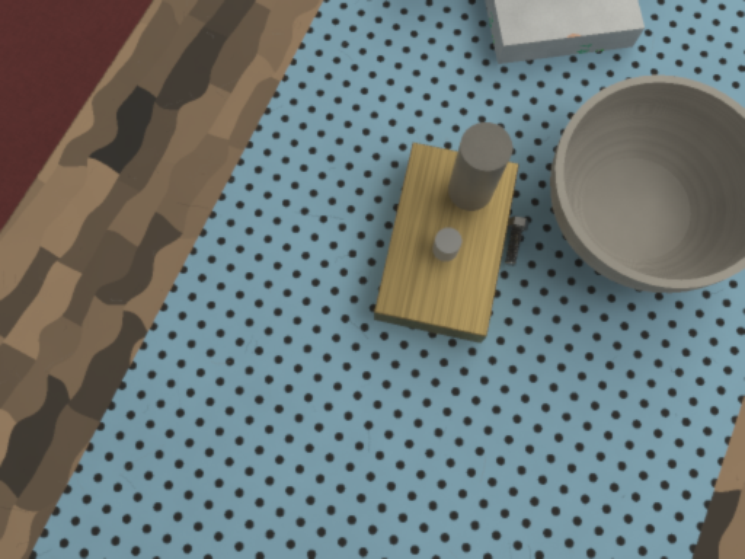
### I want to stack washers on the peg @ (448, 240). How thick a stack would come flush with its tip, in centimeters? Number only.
1.5

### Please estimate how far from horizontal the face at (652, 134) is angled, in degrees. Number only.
48

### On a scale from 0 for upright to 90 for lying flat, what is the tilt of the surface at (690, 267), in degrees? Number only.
37

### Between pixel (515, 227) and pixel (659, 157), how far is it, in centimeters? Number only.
8.9

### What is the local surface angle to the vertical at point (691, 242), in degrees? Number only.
51

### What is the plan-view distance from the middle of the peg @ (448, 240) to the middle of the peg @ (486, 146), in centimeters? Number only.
3.4

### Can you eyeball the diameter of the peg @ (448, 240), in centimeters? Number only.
1.3

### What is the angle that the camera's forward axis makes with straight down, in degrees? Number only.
14

